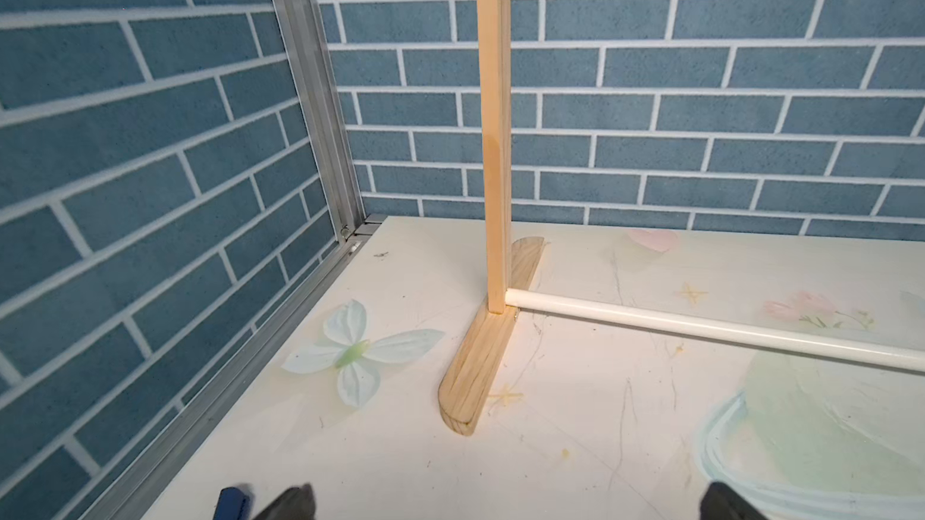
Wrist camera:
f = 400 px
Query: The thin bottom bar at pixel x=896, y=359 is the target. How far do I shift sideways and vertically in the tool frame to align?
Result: right 27.7 centimetres, then down 9.4 centimetres
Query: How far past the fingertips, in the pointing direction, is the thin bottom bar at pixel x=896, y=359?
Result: 16.0 centimetres
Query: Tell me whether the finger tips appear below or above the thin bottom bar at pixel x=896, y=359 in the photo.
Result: below
